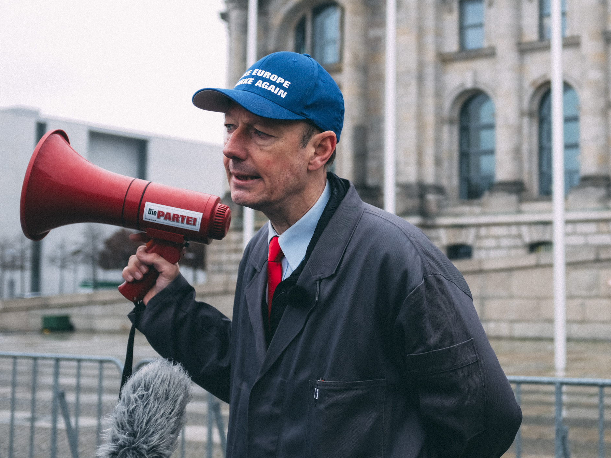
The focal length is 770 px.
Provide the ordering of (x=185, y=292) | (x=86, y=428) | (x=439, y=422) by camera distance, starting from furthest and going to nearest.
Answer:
(x=86, y=428) → (x=185, y=292) → (x=439, y=422)

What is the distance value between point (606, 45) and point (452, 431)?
2659 centimetres

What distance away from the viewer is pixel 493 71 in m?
28.2

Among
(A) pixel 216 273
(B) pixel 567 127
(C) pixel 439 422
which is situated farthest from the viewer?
(A) pixel 216 273

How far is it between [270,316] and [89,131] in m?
75.3

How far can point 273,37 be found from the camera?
32806 millimetres

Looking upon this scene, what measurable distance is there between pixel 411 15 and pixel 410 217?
7822mm

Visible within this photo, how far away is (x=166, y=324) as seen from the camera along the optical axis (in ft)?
7.64

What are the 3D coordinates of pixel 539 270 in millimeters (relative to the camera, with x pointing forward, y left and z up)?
(18570, -5726, -1022)

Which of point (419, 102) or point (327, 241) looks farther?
point (419, 102)

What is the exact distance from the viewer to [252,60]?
1691 cm

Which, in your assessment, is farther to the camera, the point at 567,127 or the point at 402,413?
the point at 567,127

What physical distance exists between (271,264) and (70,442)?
400 centimetres

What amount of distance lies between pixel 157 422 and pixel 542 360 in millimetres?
13864

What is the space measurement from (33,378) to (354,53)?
25.9 meters

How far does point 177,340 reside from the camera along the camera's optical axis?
2.33 m

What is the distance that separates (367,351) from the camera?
5.95 feet

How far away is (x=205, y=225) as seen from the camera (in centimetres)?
240

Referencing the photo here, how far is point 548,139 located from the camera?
27.5 meters

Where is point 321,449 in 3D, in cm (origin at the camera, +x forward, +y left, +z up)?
(176, -4, -51)

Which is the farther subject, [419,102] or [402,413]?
[419,102]

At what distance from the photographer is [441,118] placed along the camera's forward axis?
29.2 m

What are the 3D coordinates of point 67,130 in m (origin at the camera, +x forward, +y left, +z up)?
(71.31, 21.82, 9.02)
